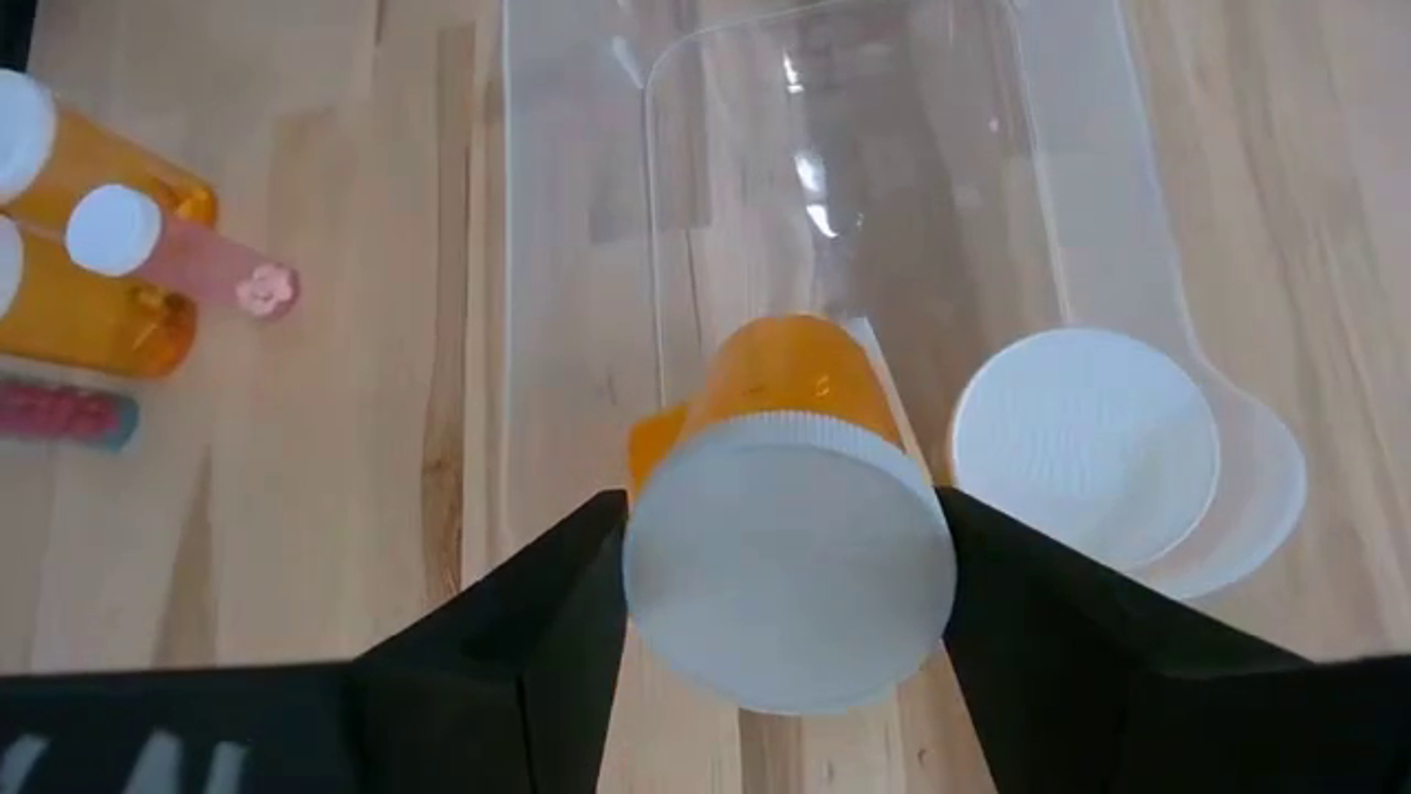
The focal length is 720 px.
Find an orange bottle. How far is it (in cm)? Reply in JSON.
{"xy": [60, 155], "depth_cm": 22.2}
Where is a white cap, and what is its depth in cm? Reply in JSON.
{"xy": [790, 554], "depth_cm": 9.0}
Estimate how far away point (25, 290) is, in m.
0.22
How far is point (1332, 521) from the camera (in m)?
0.17
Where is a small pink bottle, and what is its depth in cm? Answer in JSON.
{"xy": [124, 239], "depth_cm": 20.6}
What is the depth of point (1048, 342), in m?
0.13
